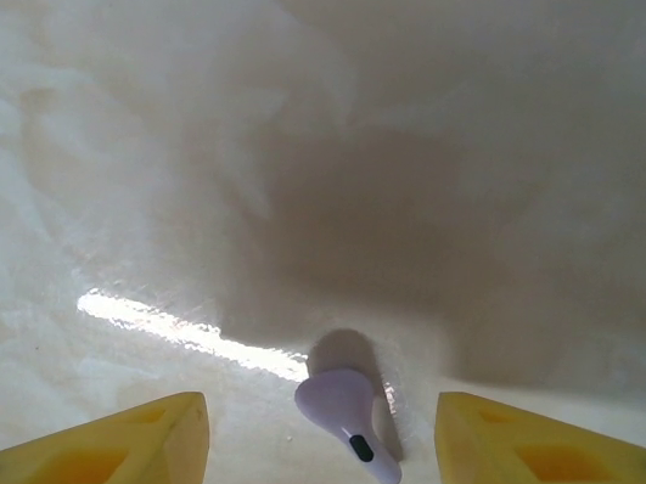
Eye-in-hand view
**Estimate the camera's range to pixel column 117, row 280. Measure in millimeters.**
around 109 mm

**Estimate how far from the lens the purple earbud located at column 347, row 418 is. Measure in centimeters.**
around 9.6 cm

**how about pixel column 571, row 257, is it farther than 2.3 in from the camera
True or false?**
true

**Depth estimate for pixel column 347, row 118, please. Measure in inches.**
around 3.5 in

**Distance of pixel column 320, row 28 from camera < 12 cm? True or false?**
true

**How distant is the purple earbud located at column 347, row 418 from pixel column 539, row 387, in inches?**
around 1.6 in

